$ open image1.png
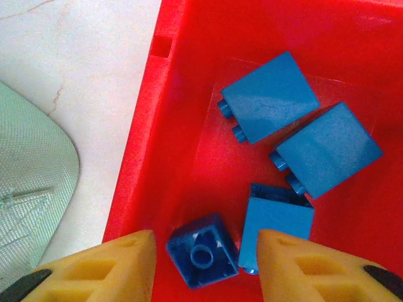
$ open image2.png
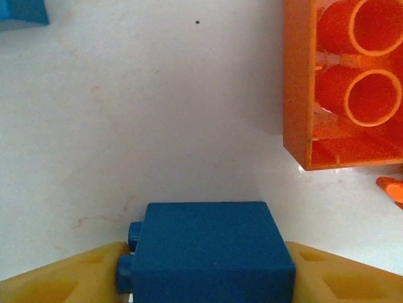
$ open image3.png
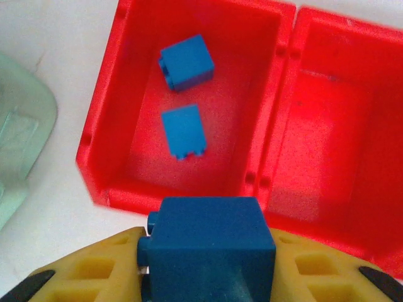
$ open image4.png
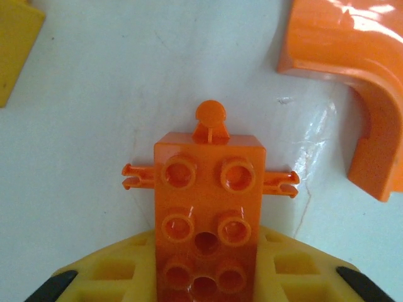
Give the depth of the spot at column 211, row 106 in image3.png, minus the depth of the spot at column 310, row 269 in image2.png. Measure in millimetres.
168
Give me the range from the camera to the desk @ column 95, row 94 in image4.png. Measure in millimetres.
87
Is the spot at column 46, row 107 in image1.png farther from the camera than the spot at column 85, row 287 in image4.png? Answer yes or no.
Yes.
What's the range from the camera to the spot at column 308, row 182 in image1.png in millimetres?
120
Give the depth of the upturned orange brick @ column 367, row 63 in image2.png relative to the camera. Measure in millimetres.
83
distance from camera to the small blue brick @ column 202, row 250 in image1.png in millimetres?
139
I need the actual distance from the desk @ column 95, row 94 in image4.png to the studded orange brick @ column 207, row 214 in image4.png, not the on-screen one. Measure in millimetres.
57
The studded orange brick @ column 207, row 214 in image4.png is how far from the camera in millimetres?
71
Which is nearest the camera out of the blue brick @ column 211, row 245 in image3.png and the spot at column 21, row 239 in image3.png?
blue brick @ column 211, row 245 in image3.png
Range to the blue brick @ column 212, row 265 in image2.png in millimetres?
74
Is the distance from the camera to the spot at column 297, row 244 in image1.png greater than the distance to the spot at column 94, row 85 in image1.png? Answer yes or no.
No.
